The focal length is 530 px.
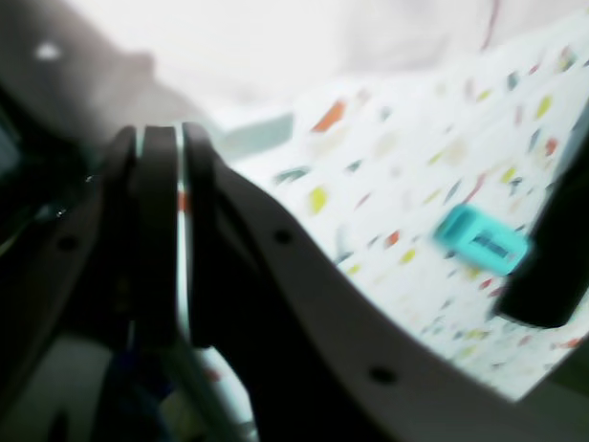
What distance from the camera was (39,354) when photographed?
0.059m

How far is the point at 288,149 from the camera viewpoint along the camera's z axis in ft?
0.549

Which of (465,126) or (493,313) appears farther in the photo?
(493,313)

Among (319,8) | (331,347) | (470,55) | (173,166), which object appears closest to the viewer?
(331,347)

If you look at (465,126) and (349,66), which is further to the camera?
(465,126)

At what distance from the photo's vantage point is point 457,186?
267 millimetres

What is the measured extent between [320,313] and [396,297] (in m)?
0.230

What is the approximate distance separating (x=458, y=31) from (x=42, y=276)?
17.4cm

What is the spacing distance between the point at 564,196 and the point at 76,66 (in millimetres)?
322

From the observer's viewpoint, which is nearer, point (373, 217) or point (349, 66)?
point (349, 66)

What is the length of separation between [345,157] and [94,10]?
0.109 meters

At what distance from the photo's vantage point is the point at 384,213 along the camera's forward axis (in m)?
0.234

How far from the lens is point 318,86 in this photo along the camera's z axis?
162 millimetres

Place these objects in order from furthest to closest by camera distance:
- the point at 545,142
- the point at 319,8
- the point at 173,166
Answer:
the point at 545,142
the point at 319,8
the point at 173,166

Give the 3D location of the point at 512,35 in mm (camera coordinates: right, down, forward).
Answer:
(83, -73, 224)

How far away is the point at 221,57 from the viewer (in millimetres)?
131

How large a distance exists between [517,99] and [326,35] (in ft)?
0.459

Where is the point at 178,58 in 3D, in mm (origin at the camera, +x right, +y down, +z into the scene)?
(-28, -39, 122)

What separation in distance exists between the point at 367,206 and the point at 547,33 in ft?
0.354

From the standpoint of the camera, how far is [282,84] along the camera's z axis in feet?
0.493

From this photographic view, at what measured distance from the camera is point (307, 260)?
80 millimetres

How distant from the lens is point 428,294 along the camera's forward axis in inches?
12.67

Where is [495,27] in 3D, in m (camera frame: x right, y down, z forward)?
(0.073, -0.073, 0.214)
